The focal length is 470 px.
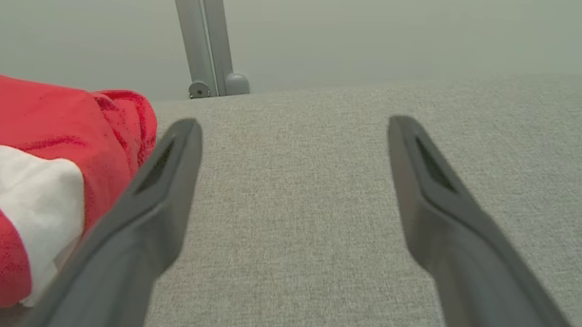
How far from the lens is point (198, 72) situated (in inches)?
25.49

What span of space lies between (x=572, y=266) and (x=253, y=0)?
1.541ft

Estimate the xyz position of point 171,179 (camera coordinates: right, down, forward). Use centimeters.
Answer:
(-2.3, 0.3, 9.2)

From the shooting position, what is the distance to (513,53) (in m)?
0.648

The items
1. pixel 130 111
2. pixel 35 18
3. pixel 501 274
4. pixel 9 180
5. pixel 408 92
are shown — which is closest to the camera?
pixel 501 274

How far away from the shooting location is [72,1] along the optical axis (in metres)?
0.586

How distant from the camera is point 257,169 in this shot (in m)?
0.336

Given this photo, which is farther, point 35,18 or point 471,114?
point 35,18

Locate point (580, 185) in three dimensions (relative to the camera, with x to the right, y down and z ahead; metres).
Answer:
(0.186, 0.014, 0.310)

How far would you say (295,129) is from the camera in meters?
0.377

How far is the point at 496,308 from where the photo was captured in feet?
0.231

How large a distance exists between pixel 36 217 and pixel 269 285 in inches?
4.68

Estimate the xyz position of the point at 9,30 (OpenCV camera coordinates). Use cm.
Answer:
(-39.0, -18.1, 61.1)

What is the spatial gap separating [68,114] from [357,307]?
0.186 m

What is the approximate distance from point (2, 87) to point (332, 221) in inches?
8.69

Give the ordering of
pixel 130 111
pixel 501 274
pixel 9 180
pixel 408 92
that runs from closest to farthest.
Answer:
pixel 501 274 < pixel 9 180 < pixel 130 111 < pixel 408 92

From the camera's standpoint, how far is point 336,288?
252 millimetres

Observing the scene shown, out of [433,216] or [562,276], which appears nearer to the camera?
[433,216]

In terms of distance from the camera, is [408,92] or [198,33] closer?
[408,92]

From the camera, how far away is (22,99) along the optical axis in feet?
0.895

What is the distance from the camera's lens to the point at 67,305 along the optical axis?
2.70 inches

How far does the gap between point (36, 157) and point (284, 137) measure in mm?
183

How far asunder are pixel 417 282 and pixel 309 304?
0.057 metres
